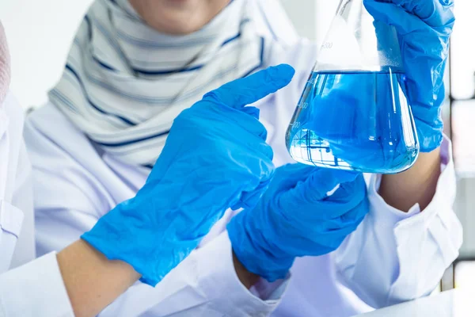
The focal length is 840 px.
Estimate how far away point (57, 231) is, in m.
0.872
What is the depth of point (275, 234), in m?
0.803
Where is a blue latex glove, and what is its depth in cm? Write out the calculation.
Pixel: (194, 179)
Opposite edges: (126, 261), (289, 66)
Size in pixels = √((289 − 126)² + (261 − 66)²) = 254 px
Physical size ≈ 21.5 cm
Distance = focal length × physical size / size in pixels = 840 × 21.5 / 254 = 71.1 cm
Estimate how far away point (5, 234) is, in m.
0.776
